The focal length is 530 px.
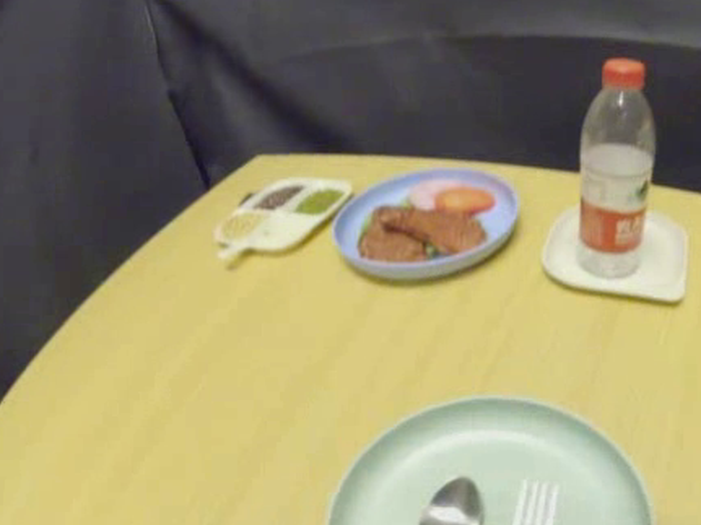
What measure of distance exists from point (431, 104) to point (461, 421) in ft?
2.053

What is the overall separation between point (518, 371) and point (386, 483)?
14.5cm

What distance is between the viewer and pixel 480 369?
39.2 centimetres

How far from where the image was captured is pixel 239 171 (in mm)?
919

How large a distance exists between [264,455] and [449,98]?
644mm

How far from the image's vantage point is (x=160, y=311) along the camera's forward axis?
1.939 ft

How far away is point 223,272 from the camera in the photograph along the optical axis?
62.1 centimetres

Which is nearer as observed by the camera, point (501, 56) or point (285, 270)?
point (285, 270)

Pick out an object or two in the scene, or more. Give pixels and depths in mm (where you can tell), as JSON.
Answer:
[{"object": "pale green plate", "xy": [589, 477], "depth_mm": 277}, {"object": "water bottle", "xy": [615, 168]}, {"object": "small divided dish", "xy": [280, 213], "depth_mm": 668}]

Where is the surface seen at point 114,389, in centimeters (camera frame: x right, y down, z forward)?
(-25.9, 12.8, 49.7)

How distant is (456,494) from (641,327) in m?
0.231

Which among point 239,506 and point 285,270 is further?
point 285,270

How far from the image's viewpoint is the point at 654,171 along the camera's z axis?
654mm

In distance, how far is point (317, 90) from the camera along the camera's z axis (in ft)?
2.935

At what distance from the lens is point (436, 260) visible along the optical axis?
483 millimetres

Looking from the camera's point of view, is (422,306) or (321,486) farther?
(422,306)

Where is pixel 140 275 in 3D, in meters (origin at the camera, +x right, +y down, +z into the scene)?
(-0.295, 0.003, 0.685)

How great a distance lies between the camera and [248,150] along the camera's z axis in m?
1.071
